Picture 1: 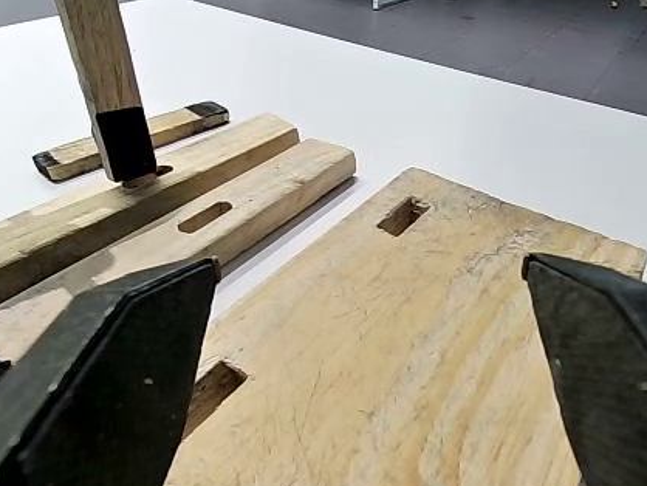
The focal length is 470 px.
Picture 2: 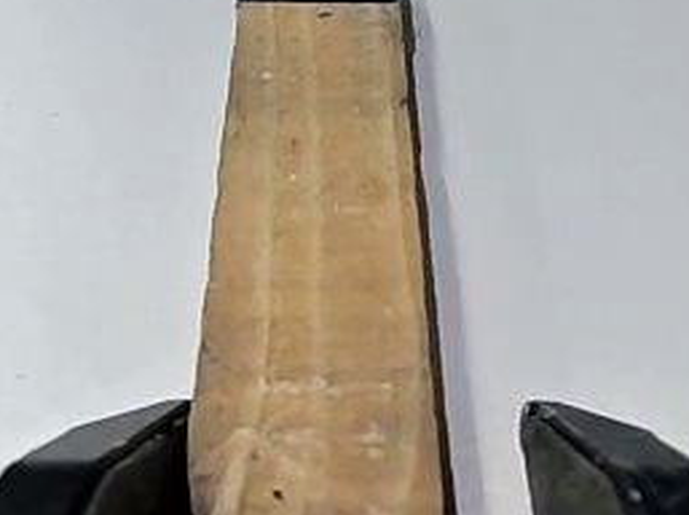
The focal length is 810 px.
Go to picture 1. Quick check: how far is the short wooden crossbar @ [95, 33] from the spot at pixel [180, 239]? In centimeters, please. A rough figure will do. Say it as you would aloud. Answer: ten centimetres
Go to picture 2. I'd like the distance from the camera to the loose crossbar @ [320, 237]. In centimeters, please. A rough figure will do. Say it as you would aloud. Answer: eleven centimetres
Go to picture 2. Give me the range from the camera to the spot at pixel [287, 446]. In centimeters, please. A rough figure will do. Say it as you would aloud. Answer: nine centimetres
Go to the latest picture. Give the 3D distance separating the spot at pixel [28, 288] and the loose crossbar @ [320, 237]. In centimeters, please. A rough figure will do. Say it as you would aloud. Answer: four centimetres
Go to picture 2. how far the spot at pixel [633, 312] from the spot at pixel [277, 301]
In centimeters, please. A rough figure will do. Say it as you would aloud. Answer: five centimetres
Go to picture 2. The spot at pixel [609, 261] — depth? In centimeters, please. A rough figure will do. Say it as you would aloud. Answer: twelve centimetres
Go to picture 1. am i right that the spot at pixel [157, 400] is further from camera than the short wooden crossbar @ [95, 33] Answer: nope
